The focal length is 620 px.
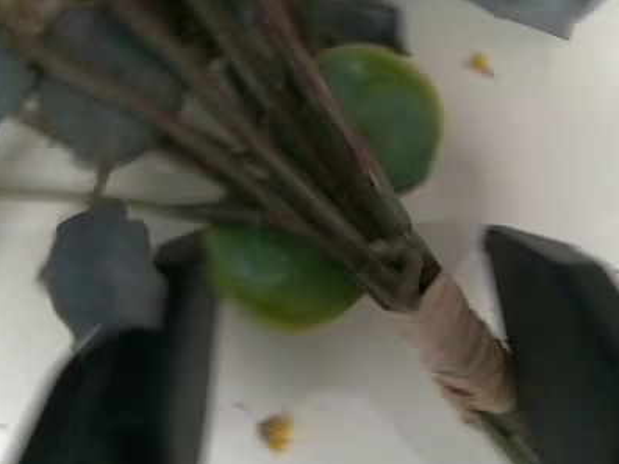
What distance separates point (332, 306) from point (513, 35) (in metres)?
0.065

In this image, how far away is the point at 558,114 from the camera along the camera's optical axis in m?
0.120

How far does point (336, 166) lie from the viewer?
0.094 m

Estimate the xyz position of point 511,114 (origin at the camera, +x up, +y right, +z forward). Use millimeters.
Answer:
(23, 39, 119)

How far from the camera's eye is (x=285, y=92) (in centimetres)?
9.1

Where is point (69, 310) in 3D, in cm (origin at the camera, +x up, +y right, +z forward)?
(-0.9, -2.9, 7.4)

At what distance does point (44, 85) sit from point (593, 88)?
0.100m

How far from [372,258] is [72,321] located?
43 mm

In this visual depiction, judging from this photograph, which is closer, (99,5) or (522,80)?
(99,5)

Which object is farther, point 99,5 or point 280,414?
point 280,414

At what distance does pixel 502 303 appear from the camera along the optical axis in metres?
0.102

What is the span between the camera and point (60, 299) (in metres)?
0.075

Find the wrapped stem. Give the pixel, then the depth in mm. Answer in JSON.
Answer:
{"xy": [460, 347], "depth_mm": 94}

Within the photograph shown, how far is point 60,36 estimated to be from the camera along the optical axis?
0.283 feet

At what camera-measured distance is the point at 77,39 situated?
0.286 feet

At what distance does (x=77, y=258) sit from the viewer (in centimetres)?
7.4

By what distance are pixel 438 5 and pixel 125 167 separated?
0.216 ft
